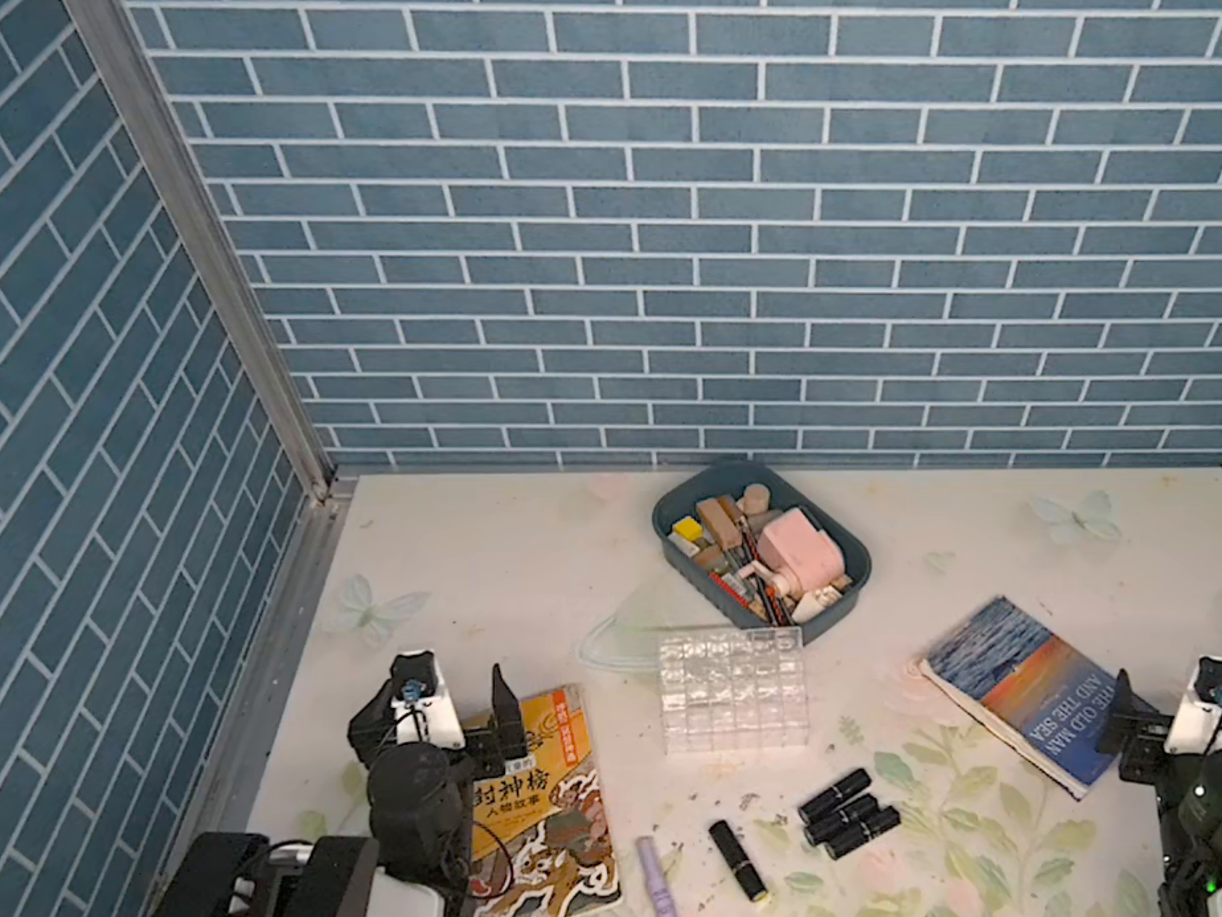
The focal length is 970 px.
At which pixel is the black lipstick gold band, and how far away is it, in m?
(751, 880), 0.891 m
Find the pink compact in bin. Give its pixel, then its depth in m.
(791, 544), 1.068 m
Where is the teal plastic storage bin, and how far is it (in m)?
(749, 539), 1.119 m
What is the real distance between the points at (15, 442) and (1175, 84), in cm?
102.7
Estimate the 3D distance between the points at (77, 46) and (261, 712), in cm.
64.3
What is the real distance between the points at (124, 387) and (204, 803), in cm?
42.3
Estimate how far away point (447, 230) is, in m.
1.011
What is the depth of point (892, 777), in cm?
97.0
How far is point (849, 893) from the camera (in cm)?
89.7
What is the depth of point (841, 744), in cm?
99.4
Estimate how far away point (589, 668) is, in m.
1.051
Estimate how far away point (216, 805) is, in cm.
97.4
